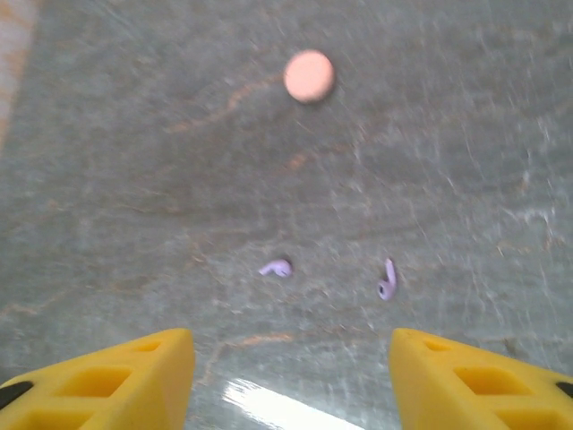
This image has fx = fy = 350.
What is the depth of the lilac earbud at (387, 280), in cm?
29.8
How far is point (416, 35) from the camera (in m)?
0.325
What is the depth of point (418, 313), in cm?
28.3
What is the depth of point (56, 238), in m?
0.480
